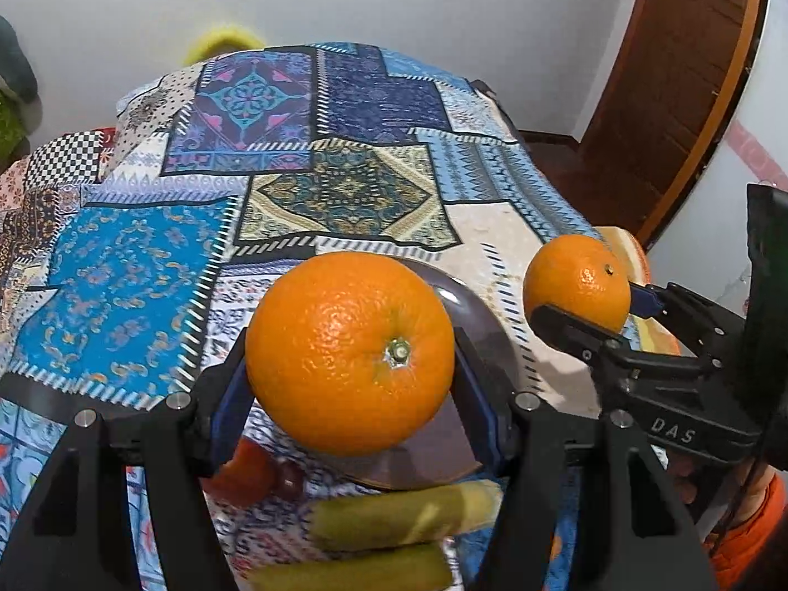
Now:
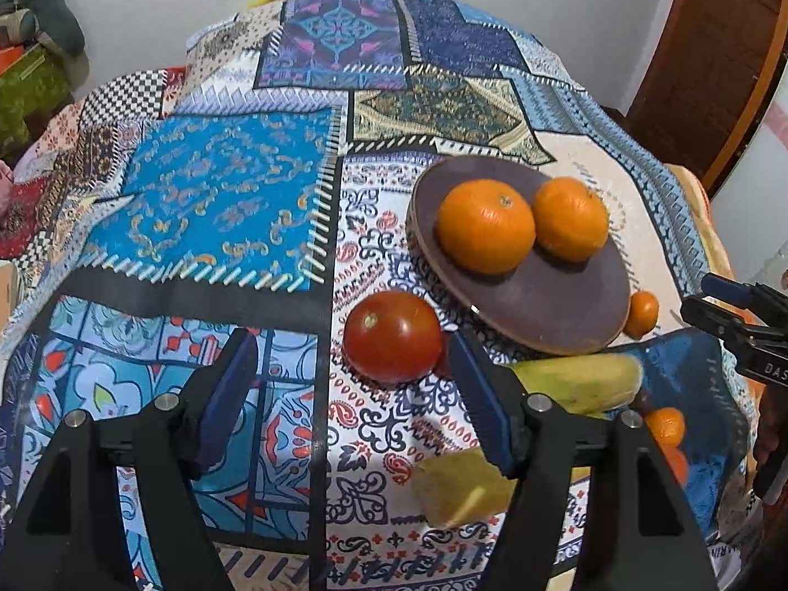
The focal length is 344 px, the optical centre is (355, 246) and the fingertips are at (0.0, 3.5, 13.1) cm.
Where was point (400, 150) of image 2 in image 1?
[277, 257]
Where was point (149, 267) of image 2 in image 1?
[61, 378]
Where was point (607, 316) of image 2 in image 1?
[461, 449]
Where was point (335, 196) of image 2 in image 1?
[205, 317]
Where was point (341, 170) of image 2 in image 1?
[215, 285]
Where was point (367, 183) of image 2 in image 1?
[236, 302]
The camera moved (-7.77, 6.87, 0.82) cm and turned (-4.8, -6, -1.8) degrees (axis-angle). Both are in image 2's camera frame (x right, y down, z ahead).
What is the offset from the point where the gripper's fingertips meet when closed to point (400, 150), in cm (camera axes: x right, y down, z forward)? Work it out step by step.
Same point in image 1: (277, 257)
Lens distortion: small
Without the rotation = (277, 257) rotated by (4.8, 6, 1.8) degrees = (314, 226)
Parallax in x = 314 - 400 = -86 px
Pixels from centre = 314 - 355 = -41 px
Depth = (focal length * move right - pixels from centre * move ahead) / parallax = (344 * (-7.77) - (-41) * 0.82) / (-86) = (-2672.88 - (-33.62)) / (-86) = -2639.26 / (-86) = 30.7 cm
Right of the camera: about 4.2 cm
Down from the camera: about -8.9 cm
From the fingertips = (right, down, depth) - fingertips = (4.2, -8.9, 30.7) - (0.0, 3.5, 13.1) = (4.2, -12.4, 17.6) cm
Between the fingers? no
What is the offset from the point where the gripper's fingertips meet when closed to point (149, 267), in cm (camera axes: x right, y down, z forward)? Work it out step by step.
Same point in image 1: (61, 378)
Lens distortion: too large to triangulate
Estimated depth: about 20.4 cm
Right of the camera: about -14.0 cm
Down from the camera: about 1.4 cm
From the fingertips = (right, down, depth) - fingertips = (-14.0, 1.4, 20.4) - (0.0, 3.5, 13.1) = (-14.0, -2.1, 7.3) cm
Between the fingers? no
